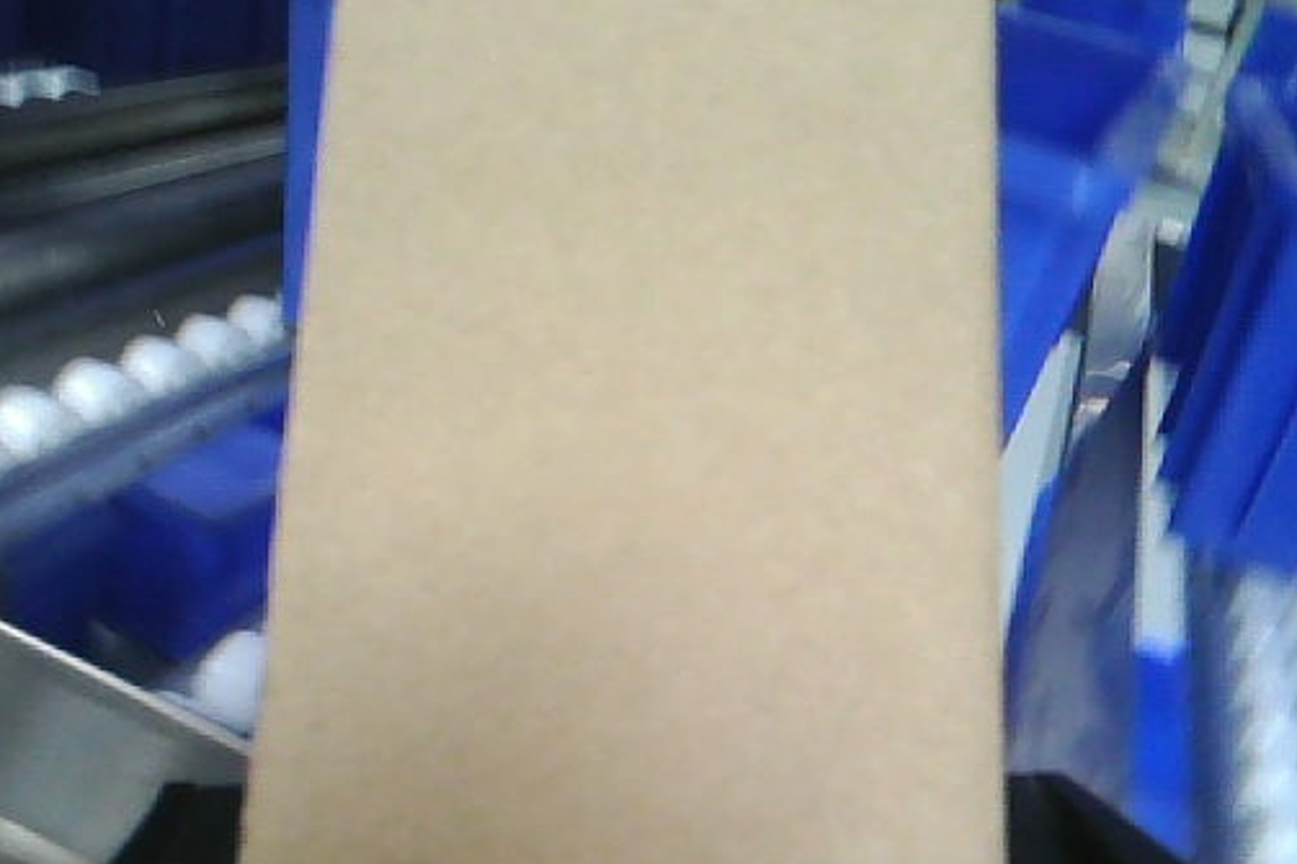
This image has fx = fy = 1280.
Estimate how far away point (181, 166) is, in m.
0.724
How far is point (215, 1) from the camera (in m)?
0.823
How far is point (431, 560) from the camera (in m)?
0.090
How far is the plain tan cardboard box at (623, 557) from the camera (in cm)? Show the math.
Actual size ≈ 5.1 cm
Edge pixels: (274, 557), (996, 557)
Size in the image = 996 - 274 = 722 px
Distance = focal length * actual size / size in the image = 1280 * 5.1 / 722 = 9.0 cm
